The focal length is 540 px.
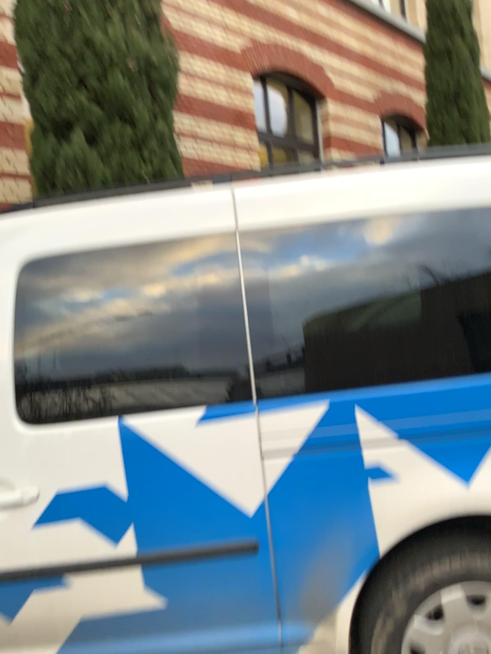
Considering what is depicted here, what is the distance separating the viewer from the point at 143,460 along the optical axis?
1572 mm

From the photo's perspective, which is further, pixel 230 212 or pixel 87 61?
pixel 87 61

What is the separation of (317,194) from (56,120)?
112 inches

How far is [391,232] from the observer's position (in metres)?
1.69

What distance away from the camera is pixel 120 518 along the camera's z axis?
156 centimetres

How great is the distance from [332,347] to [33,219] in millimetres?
1095

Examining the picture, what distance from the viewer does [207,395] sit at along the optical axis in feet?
5.23

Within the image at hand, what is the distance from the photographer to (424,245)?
1.69 metres

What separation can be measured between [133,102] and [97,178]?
0.64 m

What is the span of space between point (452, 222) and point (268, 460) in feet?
3.06

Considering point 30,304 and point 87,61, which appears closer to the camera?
point 30,304

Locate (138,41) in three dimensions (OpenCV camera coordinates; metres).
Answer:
(-0.78, -2.05, 3.95)

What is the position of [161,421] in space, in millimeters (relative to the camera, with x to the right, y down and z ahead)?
(-245, 299, 1581)

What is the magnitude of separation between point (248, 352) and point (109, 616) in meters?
0.87

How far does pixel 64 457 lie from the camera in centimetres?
158

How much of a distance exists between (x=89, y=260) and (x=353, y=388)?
3.01ft

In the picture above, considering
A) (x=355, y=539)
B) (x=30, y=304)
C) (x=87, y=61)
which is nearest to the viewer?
(x=355, y=539)

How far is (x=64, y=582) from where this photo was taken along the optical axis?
1.57 meters

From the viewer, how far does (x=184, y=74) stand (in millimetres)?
4312

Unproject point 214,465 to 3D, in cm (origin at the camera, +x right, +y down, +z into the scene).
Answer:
(-9, 42, 156)

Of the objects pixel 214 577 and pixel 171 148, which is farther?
pixel 171 148

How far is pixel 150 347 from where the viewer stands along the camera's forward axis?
63.7 inches

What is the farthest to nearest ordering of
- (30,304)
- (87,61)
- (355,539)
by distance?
1. (87,61)
2. (30,304)
3. (355,539)
